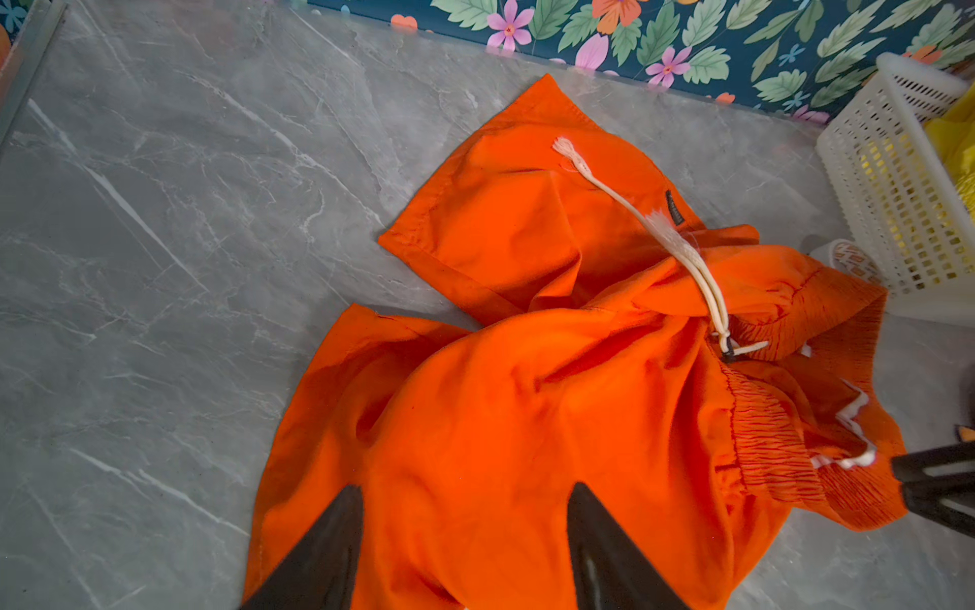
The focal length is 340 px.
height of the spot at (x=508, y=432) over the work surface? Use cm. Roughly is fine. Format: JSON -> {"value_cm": 4}
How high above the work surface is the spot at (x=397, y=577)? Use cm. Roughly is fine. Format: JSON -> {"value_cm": 3}
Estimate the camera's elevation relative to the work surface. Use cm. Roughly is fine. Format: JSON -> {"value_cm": 28}
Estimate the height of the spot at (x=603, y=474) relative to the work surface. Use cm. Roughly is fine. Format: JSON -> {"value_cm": 3}
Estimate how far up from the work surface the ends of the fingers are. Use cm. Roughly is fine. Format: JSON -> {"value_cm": 17}
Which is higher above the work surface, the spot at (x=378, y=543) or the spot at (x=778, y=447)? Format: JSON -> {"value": "spot at (x=778, y=447)"}
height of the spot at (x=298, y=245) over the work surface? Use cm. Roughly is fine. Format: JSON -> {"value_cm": 0}
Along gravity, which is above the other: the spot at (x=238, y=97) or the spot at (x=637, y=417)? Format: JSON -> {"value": "spot at (x=637, y=417)"}
